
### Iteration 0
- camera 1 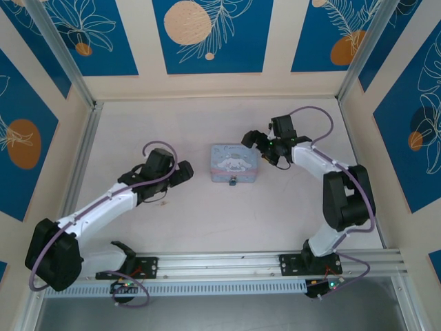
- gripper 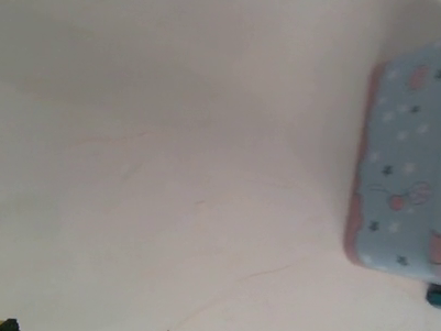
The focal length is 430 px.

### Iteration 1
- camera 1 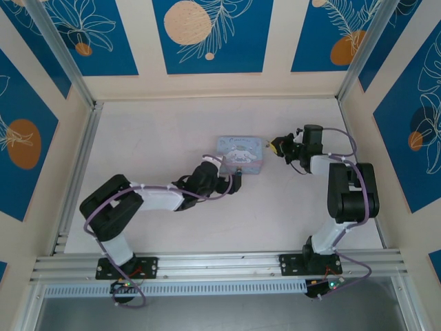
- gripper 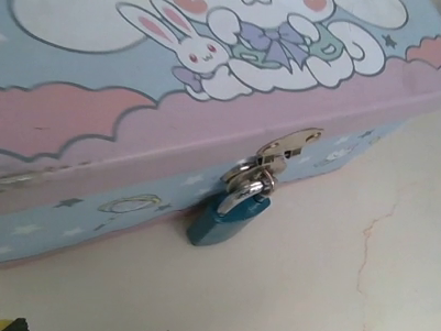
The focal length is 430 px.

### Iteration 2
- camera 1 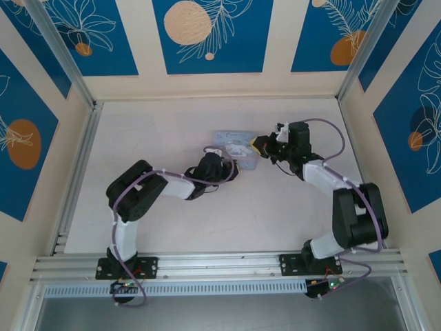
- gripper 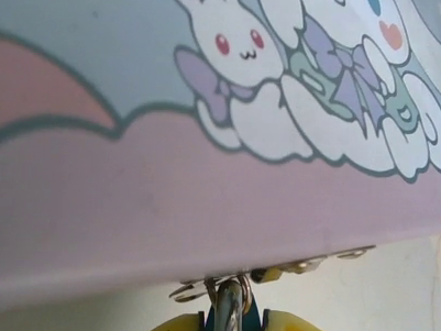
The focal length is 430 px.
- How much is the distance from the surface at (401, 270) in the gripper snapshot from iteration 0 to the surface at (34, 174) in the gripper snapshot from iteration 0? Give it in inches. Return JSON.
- {"result_in": 6.9}
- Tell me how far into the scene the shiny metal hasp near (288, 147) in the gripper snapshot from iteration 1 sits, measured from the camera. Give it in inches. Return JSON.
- {"result_in": 5.0}
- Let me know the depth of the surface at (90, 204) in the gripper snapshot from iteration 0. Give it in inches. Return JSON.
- {"result_in": 7.4}
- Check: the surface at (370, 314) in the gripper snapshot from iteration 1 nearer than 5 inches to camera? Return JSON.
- {"result": false}
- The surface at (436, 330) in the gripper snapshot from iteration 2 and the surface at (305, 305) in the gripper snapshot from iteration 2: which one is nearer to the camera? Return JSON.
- {"result": "surface at (305, 305) in the gripper snapshot from iteration 2"}
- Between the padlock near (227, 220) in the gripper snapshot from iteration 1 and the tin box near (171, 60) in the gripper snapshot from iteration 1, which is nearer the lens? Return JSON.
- {"result": "tin box"}
